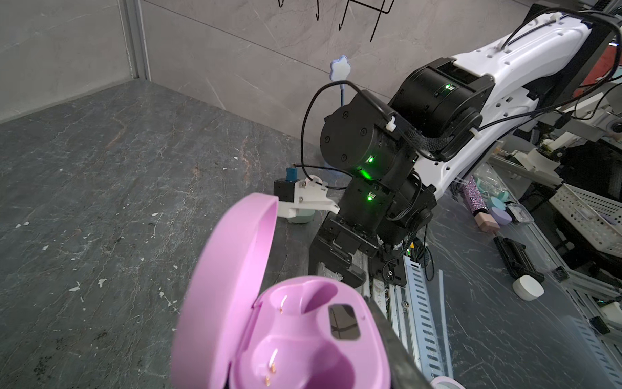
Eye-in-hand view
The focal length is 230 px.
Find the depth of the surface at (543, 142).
1.011 metres
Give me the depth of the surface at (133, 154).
0.455 metres
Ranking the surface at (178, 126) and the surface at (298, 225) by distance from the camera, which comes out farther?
the surface at (178, 126)
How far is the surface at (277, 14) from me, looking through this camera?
0.558 metres
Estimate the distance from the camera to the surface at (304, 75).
0.632 metres
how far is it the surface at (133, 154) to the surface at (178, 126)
0.134 metres
